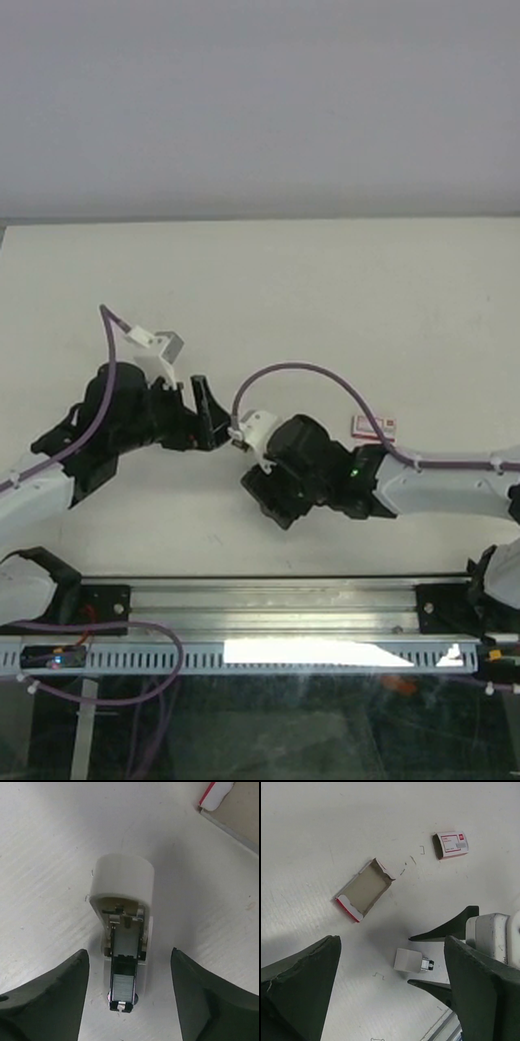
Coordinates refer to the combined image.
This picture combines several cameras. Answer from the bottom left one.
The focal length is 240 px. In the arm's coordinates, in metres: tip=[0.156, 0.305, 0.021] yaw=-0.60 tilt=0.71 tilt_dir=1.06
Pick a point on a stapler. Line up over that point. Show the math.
Stapler: pixel (122, 931)
Going straight down, the gripper lands at: (130, 954)
Gap right in the picture ≈ -0.003 m
Gap up in the picture ≈ 0.019 m
Picture right, in the arm's axes = (cos(yaw), sin(yaw)) = (cos(-0.60), sin(-0.60)) = (0.825, -0.565)
Picture up, in the arm's axes = (-sin(yaw), cos(yaw)) = (0.565, 0.825)
Move = gap right · picture right + gap up · picture up = -0.003 · (0.825, -0.565) + 0.019 · (0.565, 0.825) = (0.008, 0.017) m
Target = tip + move = (0.156, 0.305) + (0.008, 0.017) = (0.164, 0.322) m
Length of the move = √(0.008² + 0.017²) = 0.019 m
Lined up to begin with (within 0.02 m)? 0.019 < 0.02, so yes
